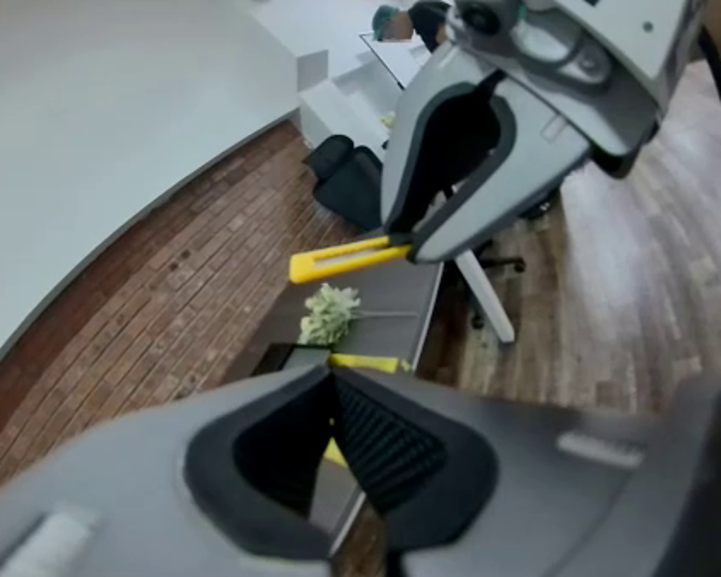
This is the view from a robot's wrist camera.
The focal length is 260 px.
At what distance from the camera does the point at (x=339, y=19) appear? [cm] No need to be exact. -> Roughly 180cm from the viewpoint.
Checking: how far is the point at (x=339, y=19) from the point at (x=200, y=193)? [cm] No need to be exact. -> That's roughly 256cm.
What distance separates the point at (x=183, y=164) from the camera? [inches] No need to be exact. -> Depth: 32in.
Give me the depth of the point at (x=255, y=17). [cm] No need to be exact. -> About 85cm from the camera.
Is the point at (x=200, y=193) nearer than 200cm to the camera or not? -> Yes.
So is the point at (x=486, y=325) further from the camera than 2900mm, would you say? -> No.
